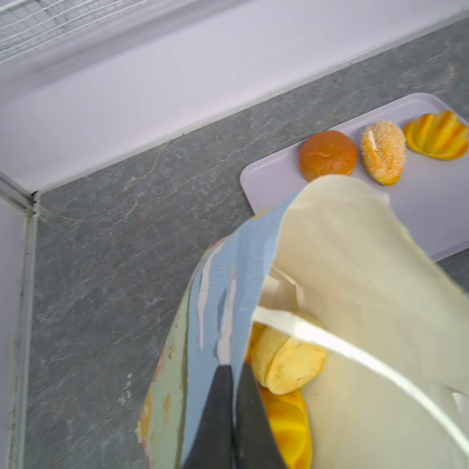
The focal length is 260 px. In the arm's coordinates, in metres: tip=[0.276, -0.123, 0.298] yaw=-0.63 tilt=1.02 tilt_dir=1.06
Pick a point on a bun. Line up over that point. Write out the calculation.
Bun: pixel (329, 149)
Going straight down, the gripper lands at: (270, 394)
Error right in the image ~ 0.127 m
Error up in the image ~ 0.315 m
Image right, in the arm's axes = (cos(yaw), sin(yaw)) = (cos(-0.63), sin(-0.63)) = (0.808, -0.589)
Image up, in the arm's axes = (-sin(yaw), cos(yaw)) = (0.589, 0.808)
Move = error right * image right + error up * image up = 0.127 * (0.808, -0.589) + 0.315 * (0.589, 0.808) = (0.288, 0.180) m
Target = tip + move = (0.276, -0.123) + (0.288, 0.180) = (0.564, 0.057) m
Length of the move = sqrt(0.288**2 + 0.180**2) = 0.340 m
Lined up already (within 0.02 m)? 0.340 >= 0.02, so no
